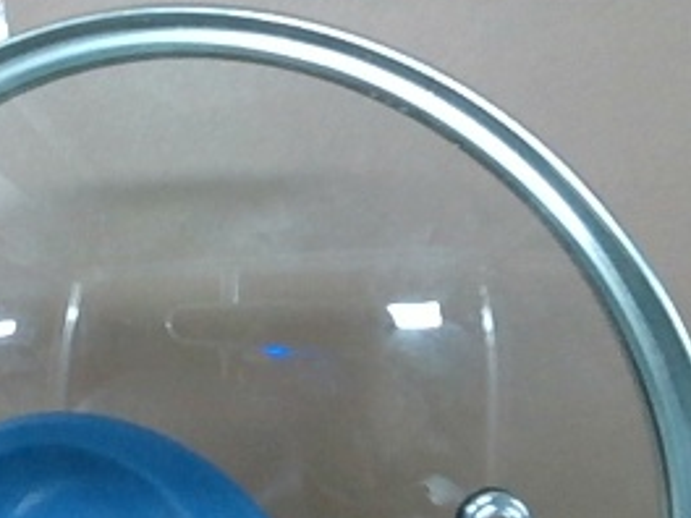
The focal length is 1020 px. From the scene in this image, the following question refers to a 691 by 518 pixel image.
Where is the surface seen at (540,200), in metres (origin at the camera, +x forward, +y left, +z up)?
(0.190, -0.034, 0.011)

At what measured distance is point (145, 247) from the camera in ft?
1.198

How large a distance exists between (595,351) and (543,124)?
0.080m

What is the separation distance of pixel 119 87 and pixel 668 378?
234mm

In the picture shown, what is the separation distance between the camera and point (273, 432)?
371 millimetres

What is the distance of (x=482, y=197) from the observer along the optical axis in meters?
0.352

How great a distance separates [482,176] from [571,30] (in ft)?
0.218

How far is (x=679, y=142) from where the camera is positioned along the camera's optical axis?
14.17 inches

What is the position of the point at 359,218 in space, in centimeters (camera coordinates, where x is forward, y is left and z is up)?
(36.3, -0.4, 1.4)

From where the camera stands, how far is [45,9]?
32.8 centimetres

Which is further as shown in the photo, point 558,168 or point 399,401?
point 399,401

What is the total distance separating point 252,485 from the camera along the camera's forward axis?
0.366 metres

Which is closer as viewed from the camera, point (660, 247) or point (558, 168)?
point (558, 168)

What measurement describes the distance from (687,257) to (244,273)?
14.8 centimetres

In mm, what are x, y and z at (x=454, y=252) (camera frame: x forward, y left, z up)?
(365, -36, 3)

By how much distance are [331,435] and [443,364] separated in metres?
0.047

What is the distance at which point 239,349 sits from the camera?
0.368 meters

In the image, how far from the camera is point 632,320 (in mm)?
183

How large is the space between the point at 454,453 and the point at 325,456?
45 millimetres

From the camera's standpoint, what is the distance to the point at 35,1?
32.7cm
